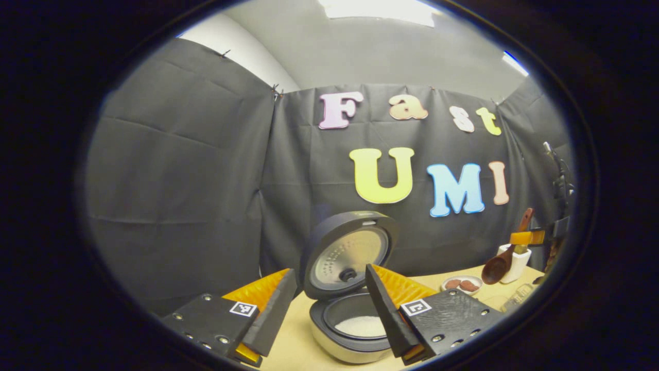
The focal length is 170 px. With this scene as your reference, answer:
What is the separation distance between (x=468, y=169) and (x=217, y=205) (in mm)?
1352

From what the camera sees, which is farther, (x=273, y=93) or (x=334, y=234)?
(x=273, y=93)

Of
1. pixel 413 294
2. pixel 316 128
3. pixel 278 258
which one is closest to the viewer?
pixel 413 294

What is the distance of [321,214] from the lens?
2.817ft

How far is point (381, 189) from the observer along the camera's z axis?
802 mm

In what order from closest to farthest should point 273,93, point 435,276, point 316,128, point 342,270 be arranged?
point 342,270, point 435,276, point 316,128, point 273,93

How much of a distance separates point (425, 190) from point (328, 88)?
106.6 centimetres

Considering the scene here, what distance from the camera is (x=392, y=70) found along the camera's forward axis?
6.238 feet

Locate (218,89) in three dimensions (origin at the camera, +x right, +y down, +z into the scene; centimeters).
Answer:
(-63.0, -62.3, 59.5)

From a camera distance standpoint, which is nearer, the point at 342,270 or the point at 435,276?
the point at 342,270

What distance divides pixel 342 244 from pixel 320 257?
0.054m

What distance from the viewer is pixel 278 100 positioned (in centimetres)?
112.2

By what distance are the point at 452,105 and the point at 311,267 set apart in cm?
136.7

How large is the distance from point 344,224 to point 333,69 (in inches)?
119.82

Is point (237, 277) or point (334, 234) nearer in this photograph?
point (334, 234)

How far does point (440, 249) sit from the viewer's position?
680 millimetres

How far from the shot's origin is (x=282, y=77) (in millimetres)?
2116

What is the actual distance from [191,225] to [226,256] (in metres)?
0.248

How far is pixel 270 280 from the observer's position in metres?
0.114

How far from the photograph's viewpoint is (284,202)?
90.5cm

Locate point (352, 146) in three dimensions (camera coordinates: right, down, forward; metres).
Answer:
(0.127, -0.270, 0.898)

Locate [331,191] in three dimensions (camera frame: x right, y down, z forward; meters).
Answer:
(0.004, 0.021, 0.869)

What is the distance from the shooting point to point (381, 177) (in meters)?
0.824
